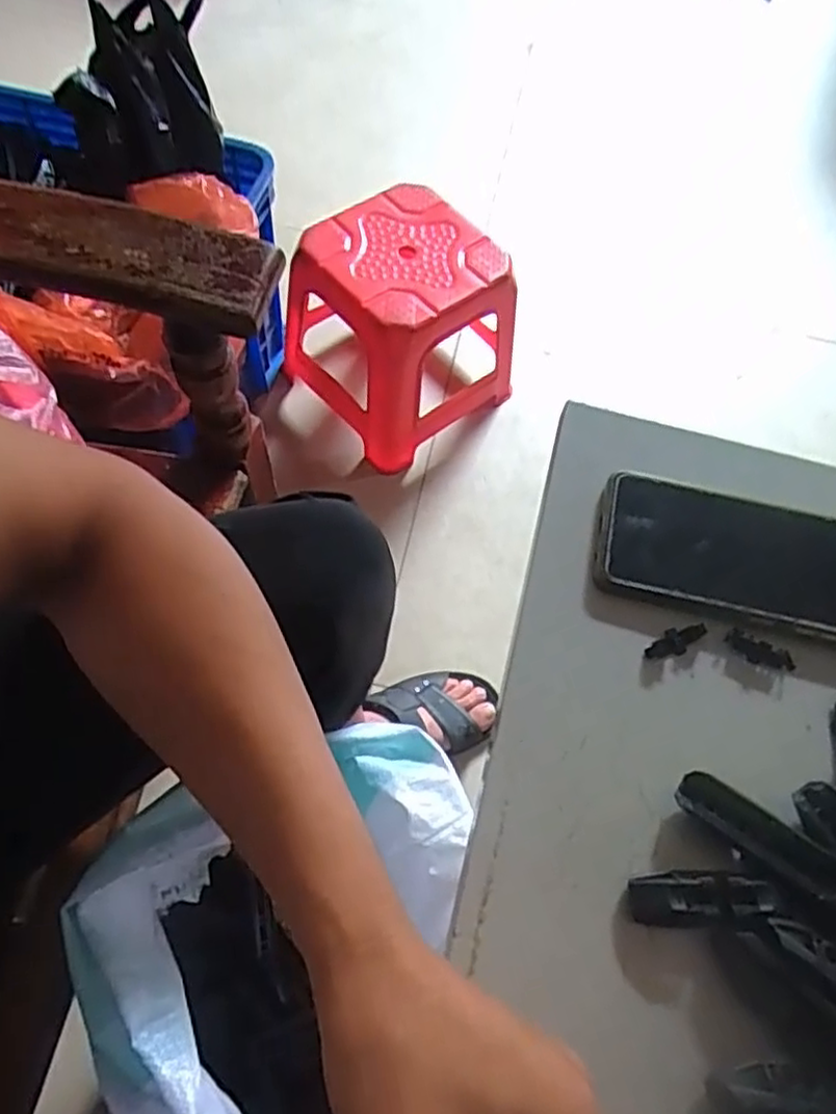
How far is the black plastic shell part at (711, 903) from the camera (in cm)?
31.8
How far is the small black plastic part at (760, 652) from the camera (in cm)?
38.4
